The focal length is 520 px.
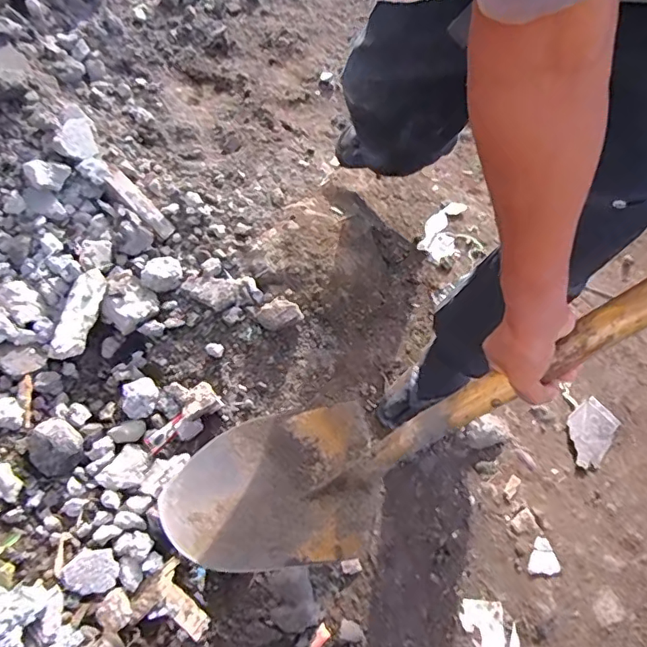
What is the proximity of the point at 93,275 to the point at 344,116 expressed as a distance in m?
0.676

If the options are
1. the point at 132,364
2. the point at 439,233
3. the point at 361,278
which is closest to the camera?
the point at 132,364

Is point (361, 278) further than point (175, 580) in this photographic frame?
Yes

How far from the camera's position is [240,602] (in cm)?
75.9

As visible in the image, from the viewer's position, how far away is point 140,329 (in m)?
0.886

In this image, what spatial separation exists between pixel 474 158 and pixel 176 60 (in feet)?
2.311

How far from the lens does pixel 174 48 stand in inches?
46.08

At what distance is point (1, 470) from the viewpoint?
72.4 centimetres

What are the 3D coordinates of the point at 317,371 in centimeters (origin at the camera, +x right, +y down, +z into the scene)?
(-1.1, 8.3, 91.6)

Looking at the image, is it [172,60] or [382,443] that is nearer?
[382,443]

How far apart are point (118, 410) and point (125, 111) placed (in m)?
0.609

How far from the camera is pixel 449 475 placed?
2.902ft

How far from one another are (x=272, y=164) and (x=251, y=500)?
680mm

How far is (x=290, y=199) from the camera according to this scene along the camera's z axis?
102.8cm

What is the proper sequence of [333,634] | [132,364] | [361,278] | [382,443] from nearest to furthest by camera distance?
[382,443]
[333,634]
[132,364]
[361,278]

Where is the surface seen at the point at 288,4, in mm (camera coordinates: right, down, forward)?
(-91, -823, 1346)

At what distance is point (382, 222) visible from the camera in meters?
1.075

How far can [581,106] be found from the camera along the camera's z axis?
0.313 meters

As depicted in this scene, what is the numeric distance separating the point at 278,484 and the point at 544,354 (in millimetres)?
400

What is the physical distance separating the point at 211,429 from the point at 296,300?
268 millimetres

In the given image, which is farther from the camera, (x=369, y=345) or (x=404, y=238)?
(x=404, y=238)

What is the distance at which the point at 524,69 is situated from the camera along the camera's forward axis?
0.293m

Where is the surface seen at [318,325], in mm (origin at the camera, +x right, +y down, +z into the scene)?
(-9, 3, 940)
